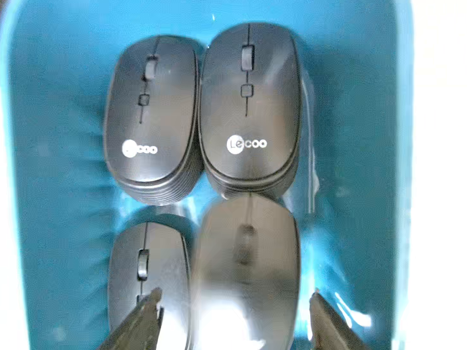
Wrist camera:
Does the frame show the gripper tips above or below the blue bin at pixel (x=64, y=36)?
In the frame, the gripper tips are below the blue bin at pixel (x=64, y=36).
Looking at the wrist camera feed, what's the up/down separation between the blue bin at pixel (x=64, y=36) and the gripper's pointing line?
Moving 0.102 metres up aligns it.
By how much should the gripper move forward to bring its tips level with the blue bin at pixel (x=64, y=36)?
0.064 metres more.
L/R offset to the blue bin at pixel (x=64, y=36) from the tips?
0.084 metres left or so.
